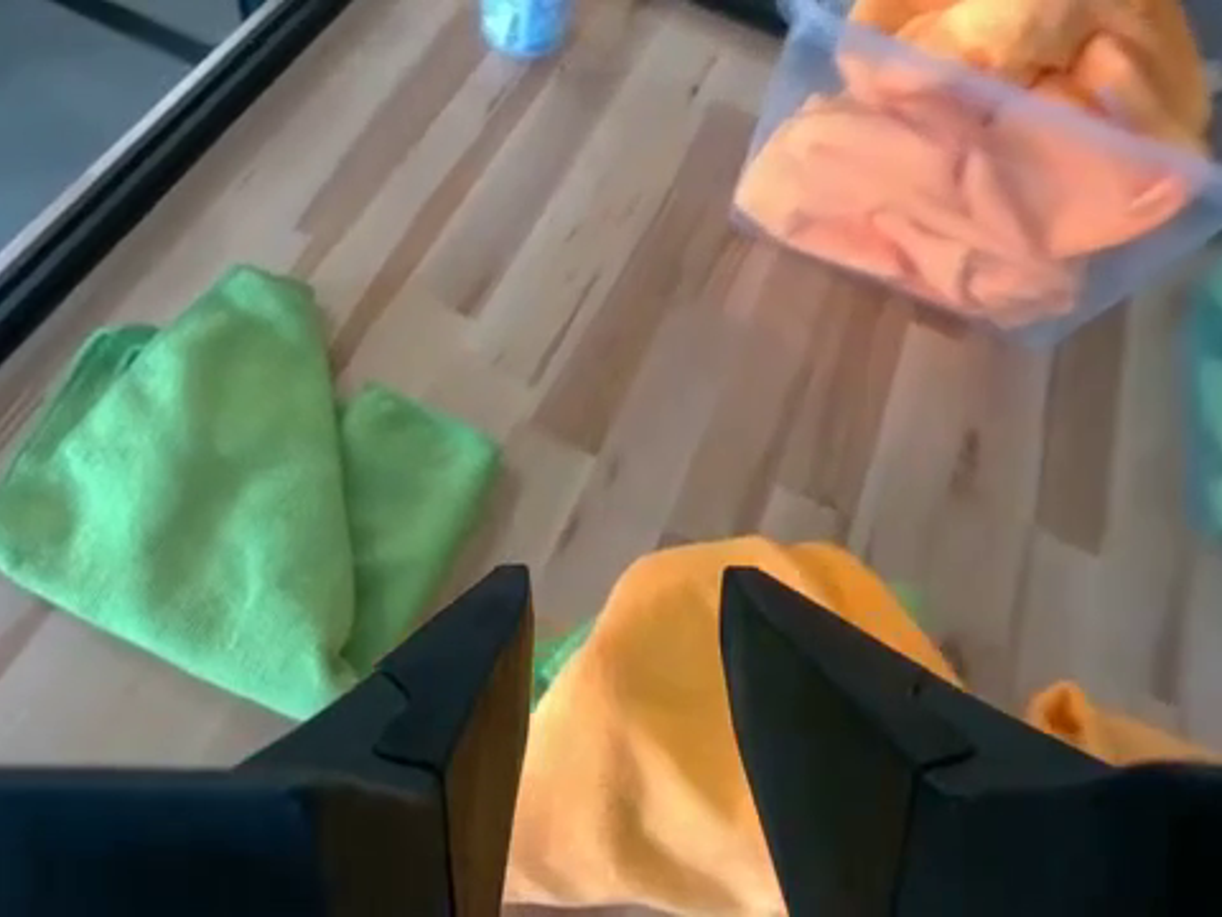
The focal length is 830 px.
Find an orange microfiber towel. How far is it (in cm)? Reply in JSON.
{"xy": [637, 818], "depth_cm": 29.7}
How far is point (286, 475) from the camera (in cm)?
35.8
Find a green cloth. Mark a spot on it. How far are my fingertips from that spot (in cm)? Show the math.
Where the fingertips would meet: pixel (637, 610), depth ≈ 11.0 cm
Green cloth: pixel (225, 513), depth ≈ 34.5 cm
Forward = object depth - fingertip depth = 34.5 - 11.0 = 23.5 cm
Right of the fingertips ≈ -15.1 cm
Down from the fingertips ≈ 0.1 cm
Total distance = √(forward² + right² + down²) = √(23.5² + (-15.1)² + 0.1²) = 27.9 cm
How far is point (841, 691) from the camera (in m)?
0.07
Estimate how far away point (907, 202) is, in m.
0.43
